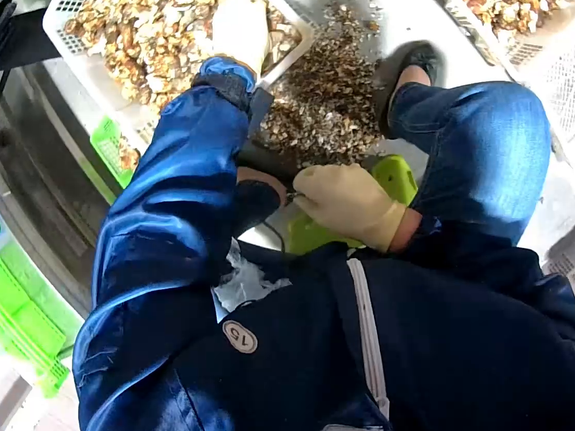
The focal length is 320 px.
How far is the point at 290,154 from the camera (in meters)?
0.813

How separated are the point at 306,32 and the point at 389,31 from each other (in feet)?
1.186

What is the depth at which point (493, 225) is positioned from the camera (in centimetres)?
30.4

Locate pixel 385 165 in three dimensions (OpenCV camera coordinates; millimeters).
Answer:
(240, -118, 746)

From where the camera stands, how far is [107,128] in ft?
2.749

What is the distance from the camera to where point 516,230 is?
305mm

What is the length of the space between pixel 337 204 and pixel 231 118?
0.151 metres

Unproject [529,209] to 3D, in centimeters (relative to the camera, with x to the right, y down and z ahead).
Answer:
(27.0, 0.3, 28.3)

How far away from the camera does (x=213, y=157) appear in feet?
1.053

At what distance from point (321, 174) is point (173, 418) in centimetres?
29.4

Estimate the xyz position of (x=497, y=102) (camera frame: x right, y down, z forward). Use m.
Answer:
(0.209, -0.106, 0.252)

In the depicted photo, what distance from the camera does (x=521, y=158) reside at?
24.7cm

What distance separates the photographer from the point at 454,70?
613 millimetres

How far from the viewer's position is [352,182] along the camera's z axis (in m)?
0.355

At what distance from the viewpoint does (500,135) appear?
0.824 ft
